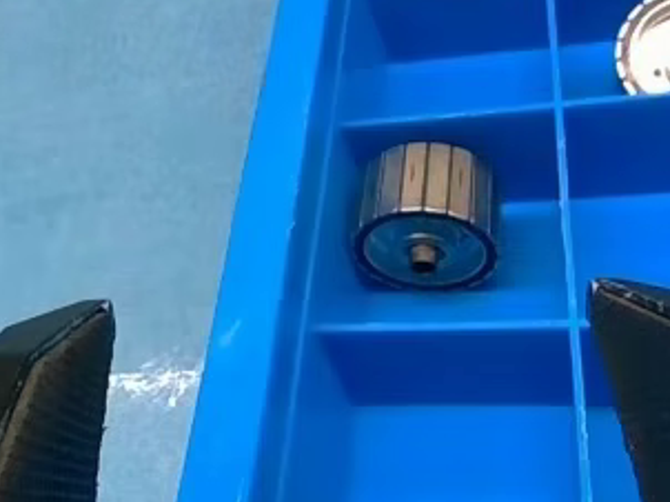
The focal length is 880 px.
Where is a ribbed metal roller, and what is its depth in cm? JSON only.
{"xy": [427, 236], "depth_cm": 20.1}
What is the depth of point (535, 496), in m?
0.180
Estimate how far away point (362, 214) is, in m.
0.205
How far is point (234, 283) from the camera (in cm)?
17.3
